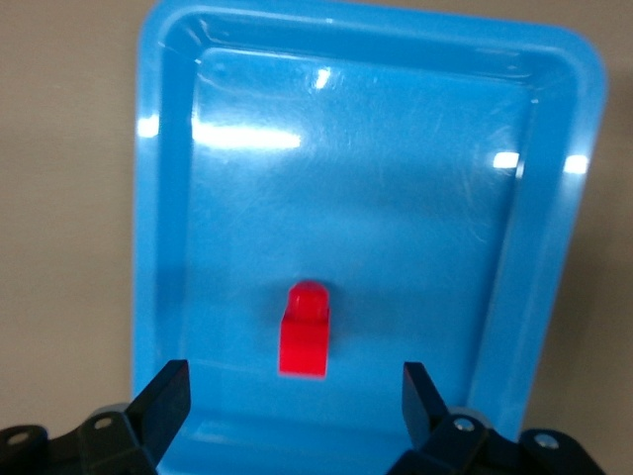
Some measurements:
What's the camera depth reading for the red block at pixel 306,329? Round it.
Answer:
Approximately 24 centimeters
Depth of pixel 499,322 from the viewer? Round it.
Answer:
Approximately 26 centimeters
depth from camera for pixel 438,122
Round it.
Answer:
Approximately 24 centimeters
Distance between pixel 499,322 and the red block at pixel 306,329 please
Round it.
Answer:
Approximately 13 centimeters
